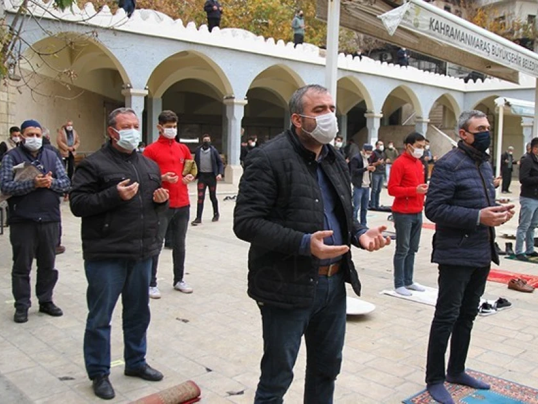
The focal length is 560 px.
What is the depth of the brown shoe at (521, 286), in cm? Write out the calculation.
Edges: (508, 281), (534, 289)
Actual size across the line of sight ≈ 31.2 cm
Size in pixels = √((534 − 508)² + (289 − 281)²) = 27 px
Distance from the camera = focal length × actual size ÷ size in pixels = 560 × 31.2 ÷ 27 = 647.1 cm
